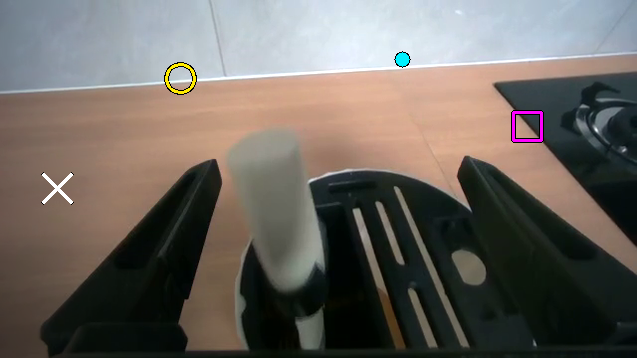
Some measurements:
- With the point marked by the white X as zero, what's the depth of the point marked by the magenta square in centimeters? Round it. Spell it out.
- Fifteen centimetres.
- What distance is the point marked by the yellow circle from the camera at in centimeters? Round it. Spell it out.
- Fifty-nine centimetres.
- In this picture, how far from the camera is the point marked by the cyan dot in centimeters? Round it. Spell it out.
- Sixty-six centimetres.
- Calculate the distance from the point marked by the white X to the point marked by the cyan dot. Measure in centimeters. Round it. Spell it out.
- Sixty-two centimetres.
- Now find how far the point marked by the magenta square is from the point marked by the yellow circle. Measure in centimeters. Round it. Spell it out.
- Sixty-two centimetres.
